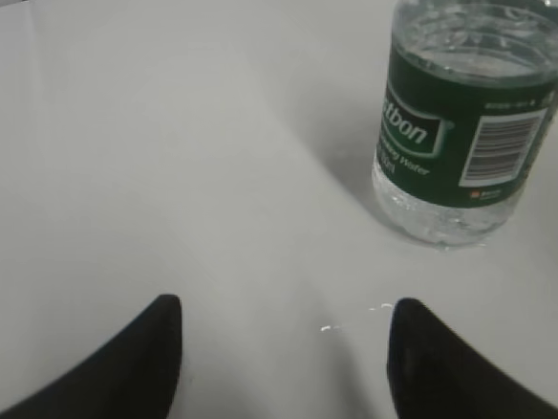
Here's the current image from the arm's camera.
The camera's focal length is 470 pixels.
Order the surface at column 375, row 131 and the bottle located at column 462, row 123 by distance to the camera: which is closest?
Answer:
the bottle located at column 462, row 123
Order the surface at column 34, row 146 and the surface at column 343, row 307 by distance to the camera: which is closest?
Answer:
the surface at column 343, row 307
Order the surface at column 501, row 276 and the surface at column 451, row 385 by distance to the camera: which is closest?
Answer:
the surface at column 451, row 385
Order the surface at column 99, row 263 and the surface at column 131, row 138 by distance to the camera: which is closest?
Answer:
the surface at column 99, row 263
How far does the surface at column 451, row 385 sit from the bottle located at column 462, row 123?
Answer:
8.4 centimeters
